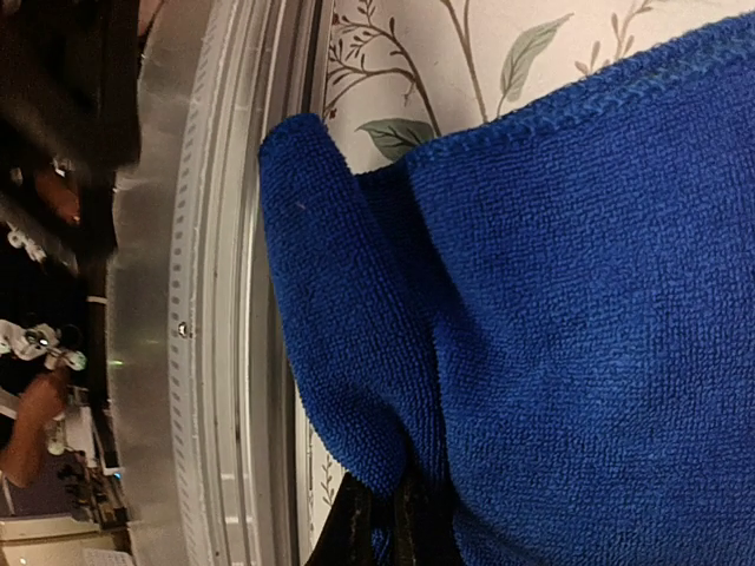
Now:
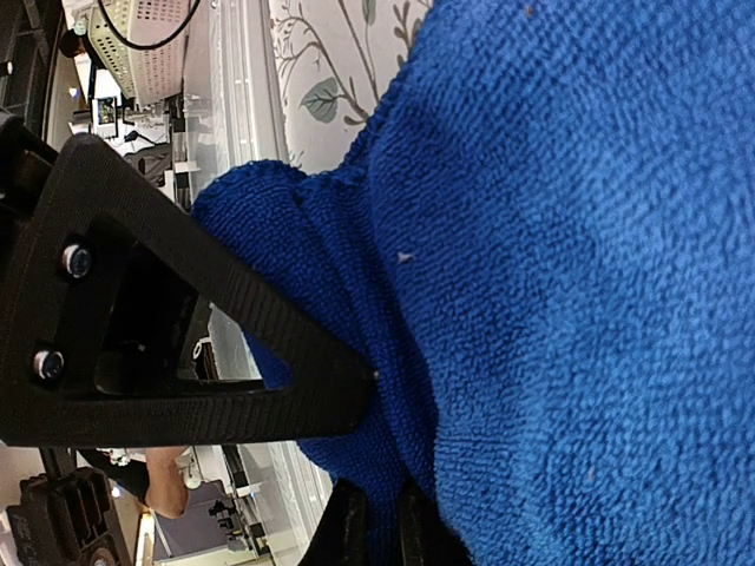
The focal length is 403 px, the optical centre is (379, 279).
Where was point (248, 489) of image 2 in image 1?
[116, 470]
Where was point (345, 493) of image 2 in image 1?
on the gripper
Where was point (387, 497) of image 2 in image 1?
on the gripper
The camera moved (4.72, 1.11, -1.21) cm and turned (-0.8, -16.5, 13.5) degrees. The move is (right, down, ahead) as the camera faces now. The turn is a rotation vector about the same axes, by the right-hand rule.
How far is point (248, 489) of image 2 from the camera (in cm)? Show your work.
Same point in image 1: (116, 470)
Lens distortion: too large to triangulate
Estimated depth ≈ 63.2 cm
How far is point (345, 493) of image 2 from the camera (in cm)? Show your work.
Same point in image 1: it moves with the camera, so can't triangulate
Estimated depth ≈ 7.7 cm
